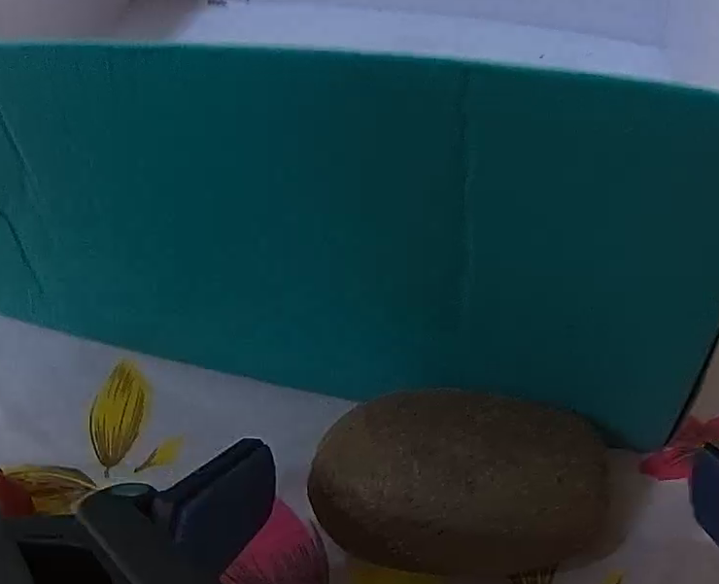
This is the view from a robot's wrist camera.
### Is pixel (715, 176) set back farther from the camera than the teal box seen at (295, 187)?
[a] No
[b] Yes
[a] No

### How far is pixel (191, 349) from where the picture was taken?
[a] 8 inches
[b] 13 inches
[a] 8 inches

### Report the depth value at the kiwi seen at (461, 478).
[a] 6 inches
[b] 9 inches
[a] 6 inches

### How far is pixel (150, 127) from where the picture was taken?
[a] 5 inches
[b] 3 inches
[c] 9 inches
[a] 5 inches

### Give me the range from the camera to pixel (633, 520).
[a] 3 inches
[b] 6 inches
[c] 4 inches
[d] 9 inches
[b] 6 inches

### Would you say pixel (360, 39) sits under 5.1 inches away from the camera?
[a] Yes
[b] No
[b] No

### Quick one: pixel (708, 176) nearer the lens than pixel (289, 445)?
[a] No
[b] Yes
[b] Yes

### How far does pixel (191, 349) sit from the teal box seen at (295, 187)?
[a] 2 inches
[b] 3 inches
[b] 3 inches

